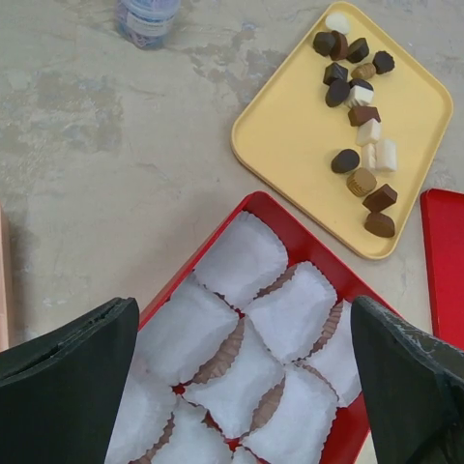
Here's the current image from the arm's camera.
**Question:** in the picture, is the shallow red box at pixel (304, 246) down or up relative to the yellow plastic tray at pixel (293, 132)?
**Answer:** down

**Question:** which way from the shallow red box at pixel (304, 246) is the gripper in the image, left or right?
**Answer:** left

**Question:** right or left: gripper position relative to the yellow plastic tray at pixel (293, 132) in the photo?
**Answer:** left

